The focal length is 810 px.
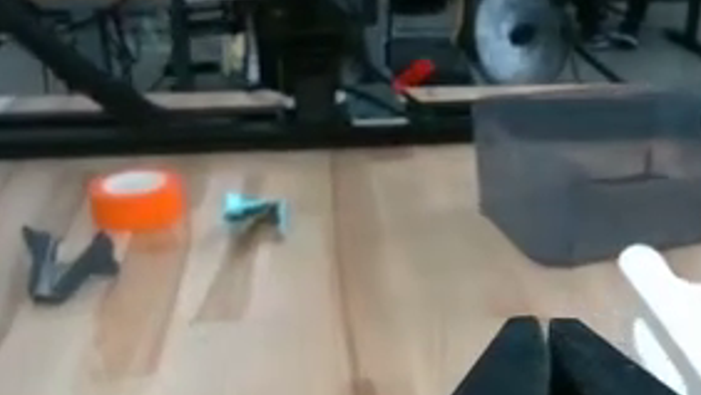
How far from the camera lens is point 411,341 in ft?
1.482

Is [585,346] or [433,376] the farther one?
[433,376]

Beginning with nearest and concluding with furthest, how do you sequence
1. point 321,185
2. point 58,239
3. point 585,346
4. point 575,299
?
point 585,346, point 575,299, point 58,239, point 321,185

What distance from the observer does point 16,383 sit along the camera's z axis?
437 mm

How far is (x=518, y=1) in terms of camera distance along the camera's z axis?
3576 mm

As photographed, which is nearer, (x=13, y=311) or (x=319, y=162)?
(x=13, y=311)

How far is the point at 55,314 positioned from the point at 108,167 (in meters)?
0.237

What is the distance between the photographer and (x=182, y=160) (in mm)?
728

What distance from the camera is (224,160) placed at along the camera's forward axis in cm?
72.6

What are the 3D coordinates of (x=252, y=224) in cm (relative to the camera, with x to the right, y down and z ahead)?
(-6.7, 2.0, 59.9)

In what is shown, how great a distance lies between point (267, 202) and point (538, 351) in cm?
52.8

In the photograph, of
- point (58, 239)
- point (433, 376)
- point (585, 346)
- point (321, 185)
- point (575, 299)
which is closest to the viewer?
point (585, 346)

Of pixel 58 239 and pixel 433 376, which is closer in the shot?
pixel 433 376

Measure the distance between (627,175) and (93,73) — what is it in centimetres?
45.9

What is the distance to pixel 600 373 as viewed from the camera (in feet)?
0.274

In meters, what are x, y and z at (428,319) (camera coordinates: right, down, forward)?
(0.047, 0.072, 0.473)

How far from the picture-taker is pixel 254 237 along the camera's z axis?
1.910 feet

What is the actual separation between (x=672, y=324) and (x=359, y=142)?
459 mm

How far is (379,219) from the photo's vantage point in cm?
59.9

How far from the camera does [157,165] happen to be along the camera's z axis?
28.32 inches

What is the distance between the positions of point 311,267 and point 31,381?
0.176m

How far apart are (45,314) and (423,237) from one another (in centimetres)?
24.0

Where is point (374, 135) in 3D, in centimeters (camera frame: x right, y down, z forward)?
(2.5, -5.6, 74.0)
